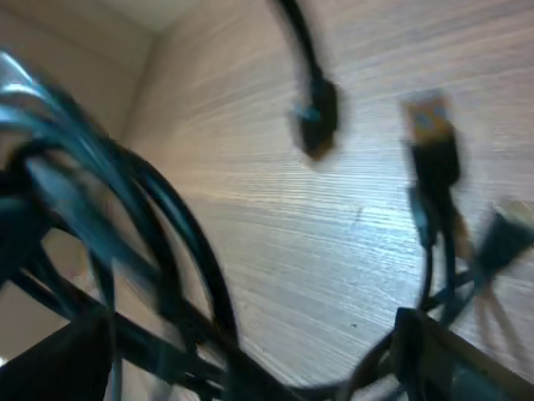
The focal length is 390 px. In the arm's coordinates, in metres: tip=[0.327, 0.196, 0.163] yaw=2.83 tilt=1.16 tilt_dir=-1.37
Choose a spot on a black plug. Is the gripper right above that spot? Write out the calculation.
Black plug: pixel (315, 114)
Spot straight below the gripper: (514, 363)
Error right in the image ≈ 0.025 m (measured in the arm's xy plane; from this camera angle, the point appears left of the landing spot)
Error up in the image ≈ 0.048 m
Image right, in the arm's axes = (cos(yaw), sin(yaw)) = (cos(2.83), sin(2.83)) = (-0.952, 0.307)
Image up, in the arm's axes = (-sin(yaw), cos(yaw)) = (-0.307, -0.952)
Move = error right * image right + error up * image up = 0.025 * (-0.952, 0.307) + 0.048 * (-0.307, -0.952) = (-0.039, -0.038) m
New position = tip + move = (0.327, 0.196) + (-0.039, -0.038) = (0.288, 0.158) m
Distance to move = sqrt((-0.039)^2 + (-0.038)^2) = 0.054 m
Lined up (within 0.02 m)? 0.054 >= 0.02, so no
